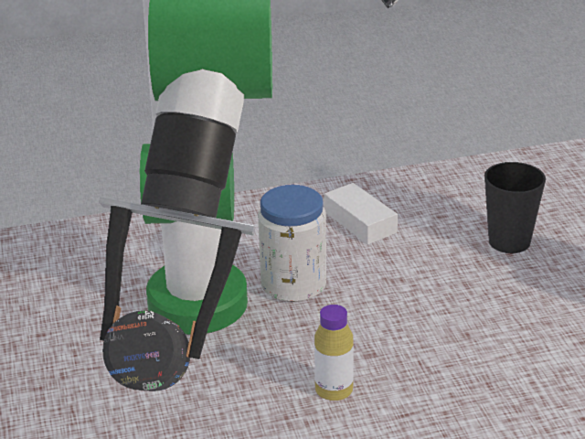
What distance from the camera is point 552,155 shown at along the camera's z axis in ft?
6.137

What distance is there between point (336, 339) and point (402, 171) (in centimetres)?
51.4

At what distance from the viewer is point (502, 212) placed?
5.317 ft

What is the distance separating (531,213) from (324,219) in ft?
0.918

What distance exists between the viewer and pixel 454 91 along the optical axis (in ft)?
11.694

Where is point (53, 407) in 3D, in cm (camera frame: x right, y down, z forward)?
(-26.8, 21.0, 142.3)

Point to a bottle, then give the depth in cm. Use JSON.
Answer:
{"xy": [334, 354], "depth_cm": 138.6}

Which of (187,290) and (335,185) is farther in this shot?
(335,185)

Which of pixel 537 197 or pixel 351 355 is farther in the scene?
pixel 537 197

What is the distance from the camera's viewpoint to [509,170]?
166.2 cm

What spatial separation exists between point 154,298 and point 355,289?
0.254 metres

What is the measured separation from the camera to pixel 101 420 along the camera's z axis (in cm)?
140.3

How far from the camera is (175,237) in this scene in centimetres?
148.4

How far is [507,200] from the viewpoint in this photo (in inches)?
63.19

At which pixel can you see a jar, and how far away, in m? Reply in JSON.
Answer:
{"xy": [292, 242], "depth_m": 1.525}

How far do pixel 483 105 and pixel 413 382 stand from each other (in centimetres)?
214.2

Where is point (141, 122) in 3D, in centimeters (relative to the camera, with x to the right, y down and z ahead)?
(-41.2, -26.5, 345.6)

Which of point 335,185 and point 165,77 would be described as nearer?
point 165,77

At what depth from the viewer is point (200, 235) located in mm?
1480
